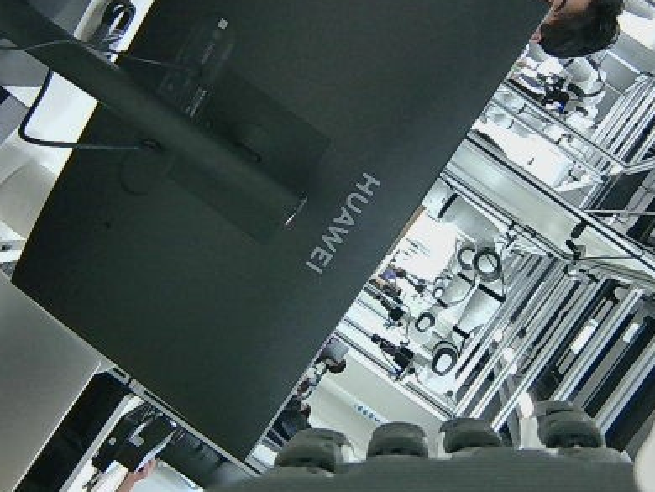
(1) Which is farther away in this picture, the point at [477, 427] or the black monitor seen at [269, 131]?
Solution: The black monitor seen at [269, 131] is farther.
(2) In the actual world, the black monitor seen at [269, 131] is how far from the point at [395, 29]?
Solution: Estimated: 15.0 centimeters.
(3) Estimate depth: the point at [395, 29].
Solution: It's 69.1 centimeters away.
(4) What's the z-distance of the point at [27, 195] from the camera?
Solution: Looks like 94.9 centimeters.
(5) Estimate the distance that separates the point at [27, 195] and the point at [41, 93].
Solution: They're about 18.9 centimeters apart.
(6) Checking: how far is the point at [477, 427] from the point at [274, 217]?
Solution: I'd say 51.5 centimeters.
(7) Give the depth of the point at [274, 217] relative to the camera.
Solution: Depth: 66.8 centimeters.
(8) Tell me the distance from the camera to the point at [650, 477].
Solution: It's about 7.9 centimeters away.
